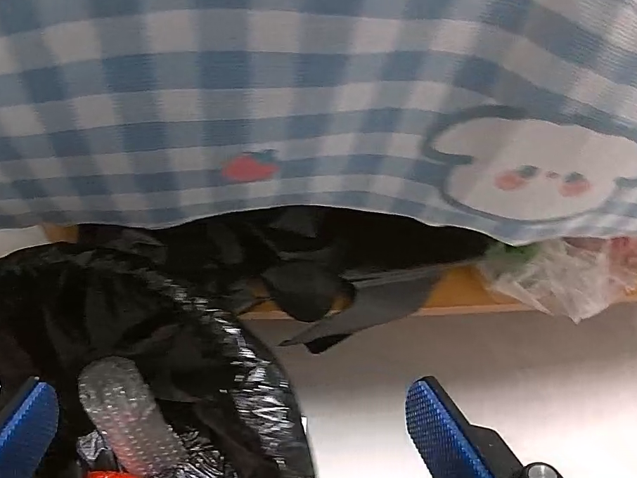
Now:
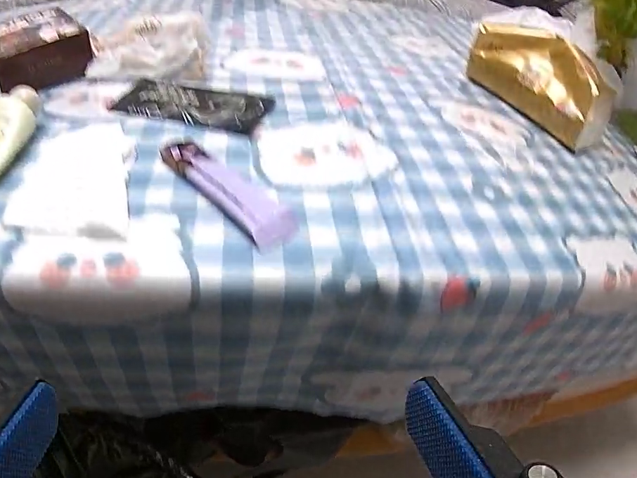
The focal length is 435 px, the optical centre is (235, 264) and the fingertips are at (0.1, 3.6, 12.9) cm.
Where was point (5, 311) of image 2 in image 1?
out of view
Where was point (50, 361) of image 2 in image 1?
out of view
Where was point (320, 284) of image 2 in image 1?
out of view
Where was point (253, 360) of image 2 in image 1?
[358, 66]
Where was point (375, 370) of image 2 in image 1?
[542, 122]
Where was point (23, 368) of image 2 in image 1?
out of view
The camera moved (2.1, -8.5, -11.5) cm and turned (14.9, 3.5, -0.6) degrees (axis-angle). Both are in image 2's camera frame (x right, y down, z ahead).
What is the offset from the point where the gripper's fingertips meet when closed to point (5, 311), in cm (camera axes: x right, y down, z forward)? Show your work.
Match in image 1: out of view, so can't triangulate
Estimated depth: about 20.9 cm
Right of the camera: about -12.4 cm
Down from the camera: about 2.5 cm
Offset = (right, down, depth) - fingertips = (-12.4, 2.5, 20.9) - (0.1, 3.6, 12.9) = (-12.5, -1.1, 8.0) cm
If I closed now, would that point be between the fingertips? no
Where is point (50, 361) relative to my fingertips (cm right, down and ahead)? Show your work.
Match in image 1: out of view, so can't triangulate
Estimated depth: about 24.9 cm
Right of the camera: about -11.5 cm
Down from the camera: about 6.1 cm
Offset = (right, down, depth) - fingertips = (-11.5, 6.1, 24.9) - (0.1, 3.6, 12.9) = (-11.6, 2.5, 12.0) cm
If I closed now, would that point be between the fingertips? no
